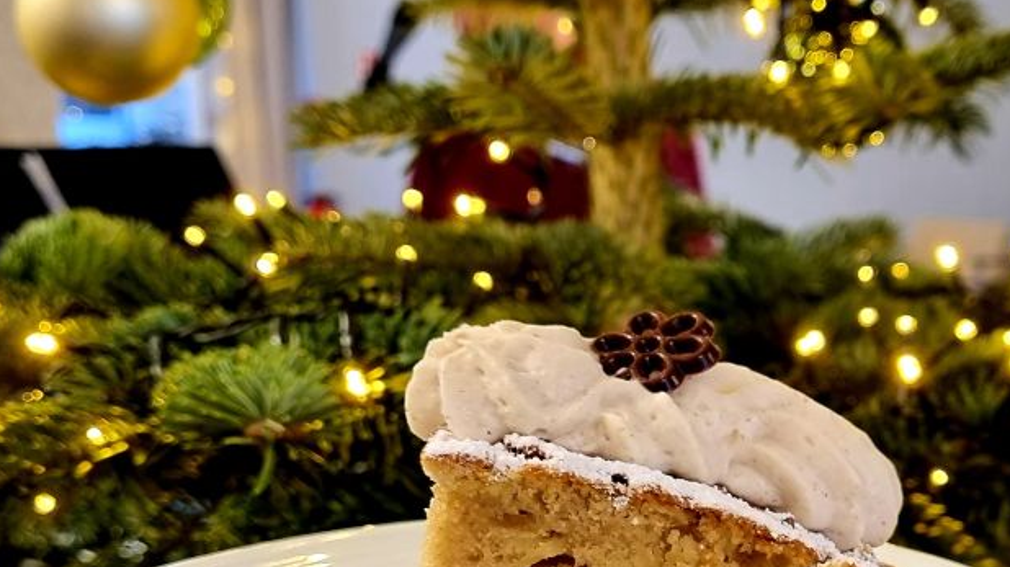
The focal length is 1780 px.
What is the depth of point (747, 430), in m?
0.362
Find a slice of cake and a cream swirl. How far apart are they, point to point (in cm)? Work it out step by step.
Slice of cake: at (638, 544), depth: about 36.2 cm
Cream swirl: at (662, 425), depth: about 35.7 cm
Gap in the image plane: about 2.4 cm
Depth gap = 36.2 - 35.7 = 0.5 cm
Total distance = sqrt(gap in the image plane^2 + depth gap^2) = sqrt(2.4^2 + 0.5^2) = 2.5 cm
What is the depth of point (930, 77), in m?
0.436
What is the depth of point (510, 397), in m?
0.357
